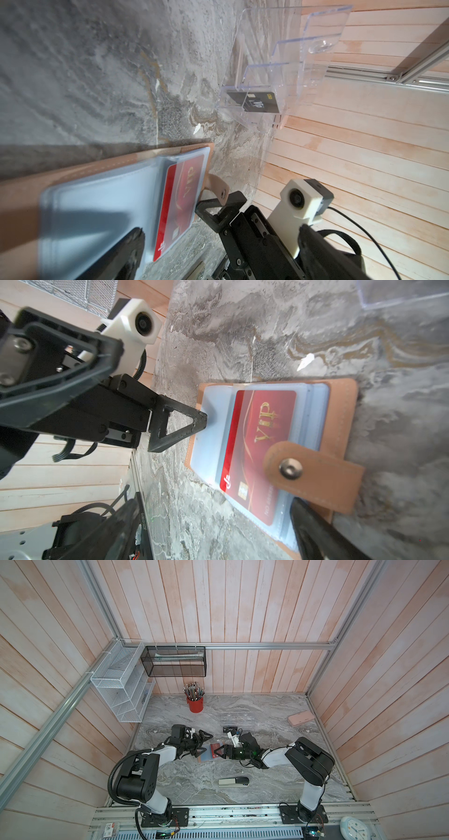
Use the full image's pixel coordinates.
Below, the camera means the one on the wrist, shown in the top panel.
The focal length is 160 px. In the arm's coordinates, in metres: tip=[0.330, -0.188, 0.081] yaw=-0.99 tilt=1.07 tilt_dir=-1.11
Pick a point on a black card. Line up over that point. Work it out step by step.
Black card: pixel (259, 102)
Where the gripper would land: (152, 192)
Offset right in the image ≈ 0.149 m
Offset up in the image ≈ 0.025 m
Image right, in the arm's axes = (cos(yaw), sin(yaw)) = (cos(-0.99), sin(-0.99)) = (0.549, -0.836)
Image up, in the arm's axes = (-sin(yaw), cos(yaw)) = (0.836, 0.549)
Move = offset right × image right + offset up × image up = 0.149 × (0.549, -0.836) + 0.025 × (0.836, 0.549) = (0.103, -0.111) m
Goal = tip + move = (0.330, -0.188) + (0.103, -0.111) = (0.433, -0.299) m
Distance to move = √(0.103² + (-0.111)²) = 0.151 m
Lined up to begin with (within 0.02 m)? 0.151 ≥ 0.02, so no
